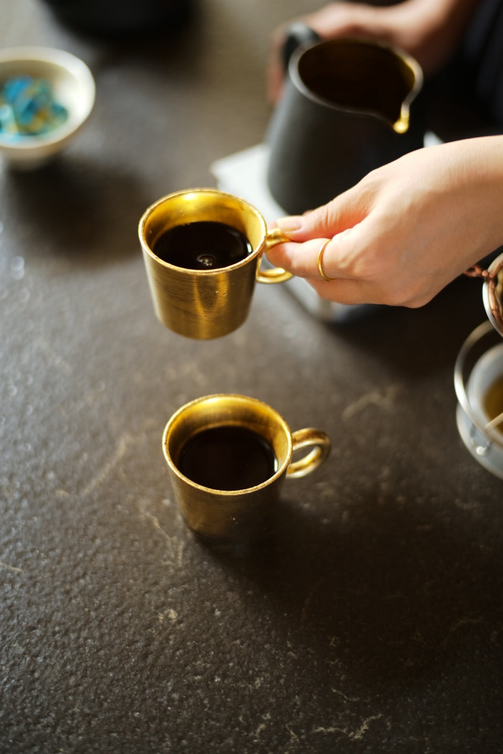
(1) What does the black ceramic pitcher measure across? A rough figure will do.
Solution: Roughly 80 mm.
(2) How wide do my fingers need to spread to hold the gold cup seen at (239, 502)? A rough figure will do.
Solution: Roughly 66 mm.
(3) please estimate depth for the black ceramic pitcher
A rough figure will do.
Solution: Roughly 538 mm.
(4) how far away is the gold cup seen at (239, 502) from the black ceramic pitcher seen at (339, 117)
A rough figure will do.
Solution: Roughly 225 mm.
